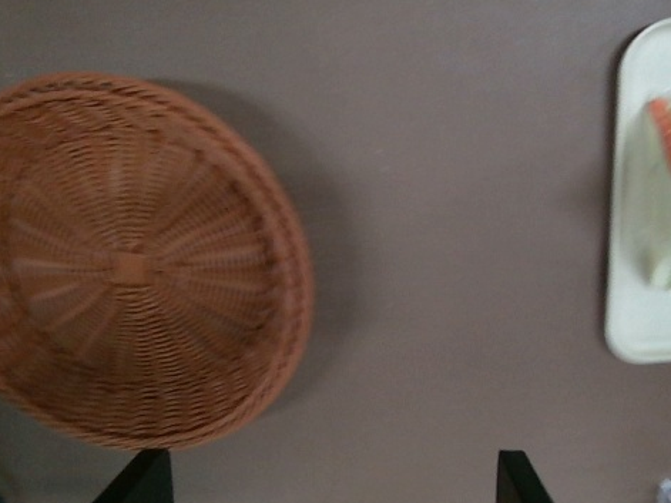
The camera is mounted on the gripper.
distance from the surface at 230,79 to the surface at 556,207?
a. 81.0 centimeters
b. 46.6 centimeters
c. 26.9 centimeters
c
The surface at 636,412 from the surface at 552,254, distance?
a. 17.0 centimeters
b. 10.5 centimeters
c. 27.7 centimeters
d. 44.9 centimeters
a
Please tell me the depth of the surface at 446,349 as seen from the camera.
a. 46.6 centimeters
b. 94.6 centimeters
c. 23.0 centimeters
a
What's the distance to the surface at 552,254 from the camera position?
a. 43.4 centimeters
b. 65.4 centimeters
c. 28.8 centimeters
a
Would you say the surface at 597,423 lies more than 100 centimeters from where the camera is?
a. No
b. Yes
a
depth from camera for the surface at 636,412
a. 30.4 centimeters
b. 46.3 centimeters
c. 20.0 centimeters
b
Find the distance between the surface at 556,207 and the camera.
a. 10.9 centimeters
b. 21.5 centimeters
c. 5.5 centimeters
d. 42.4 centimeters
d
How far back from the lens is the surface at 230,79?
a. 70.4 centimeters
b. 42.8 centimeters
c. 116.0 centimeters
b
